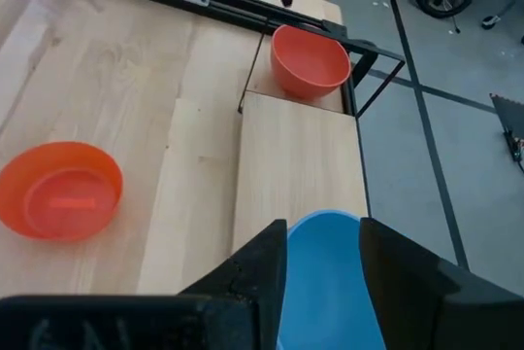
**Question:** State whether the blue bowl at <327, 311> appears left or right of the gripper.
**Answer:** right

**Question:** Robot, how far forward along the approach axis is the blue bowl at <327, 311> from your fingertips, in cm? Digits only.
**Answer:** 17.1

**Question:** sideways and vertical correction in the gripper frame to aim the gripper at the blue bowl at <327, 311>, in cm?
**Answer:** 2.8 to the right, 20.0 down

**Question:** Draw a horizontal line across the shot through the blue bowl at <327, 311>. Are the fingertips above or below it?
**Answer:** above

